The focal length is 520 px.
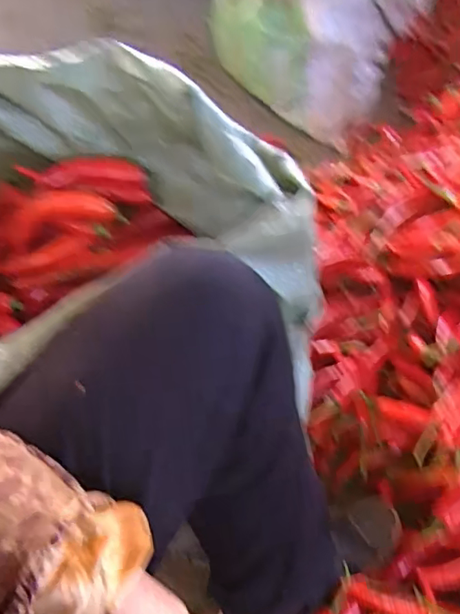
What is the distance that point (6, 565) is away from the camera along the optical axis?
268mm

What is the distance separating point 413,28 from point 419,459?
37.63 inches

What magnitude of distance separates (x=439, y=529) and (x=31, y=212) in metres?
0.519

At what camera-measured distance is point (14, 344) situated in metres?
0.384

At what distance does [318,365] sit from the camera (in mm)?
667

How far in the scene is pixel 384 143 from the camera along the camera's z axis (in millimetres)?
991

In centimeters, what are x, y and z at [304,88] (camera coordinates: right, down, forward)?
(14.7, -39.8, 105.5)

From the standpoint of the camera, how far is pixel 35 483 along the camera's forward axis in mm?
298

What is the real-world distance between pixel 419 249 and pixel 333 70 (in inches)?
19.11

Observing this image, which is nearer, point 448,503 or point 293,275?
point 293,275

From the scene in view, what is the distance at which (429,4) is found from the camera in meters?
1.118

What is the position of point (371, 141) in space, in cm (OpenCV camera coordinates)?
(26.9, -29.4, 101.4)

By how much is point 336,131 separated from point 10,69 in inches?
28.02

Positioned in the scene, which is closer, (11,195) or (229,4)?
(11,195)

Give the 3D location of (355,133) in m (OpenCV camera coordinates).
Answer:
(0.249, -0.324, 1.065)

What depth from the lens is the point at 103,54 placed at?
474 mm

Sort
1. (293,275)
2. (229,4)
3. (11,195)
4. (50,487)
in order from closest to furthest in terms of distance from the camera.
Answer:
(50,487) < (293,275) < (11,195) < (229,4)

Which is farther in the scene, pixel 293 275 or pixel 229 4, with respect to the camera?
pixel 229 4

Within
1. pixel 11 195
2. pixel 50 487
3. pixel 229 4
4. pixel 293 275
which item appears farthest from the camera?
pixel 229 4

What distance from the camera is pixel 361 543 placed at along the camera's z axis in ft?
1.839

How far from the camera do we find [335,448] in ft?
2.096

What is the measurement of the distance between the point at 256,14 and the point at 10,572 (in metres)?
1.011

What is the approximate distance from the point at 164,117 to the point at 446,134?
52.8 cm
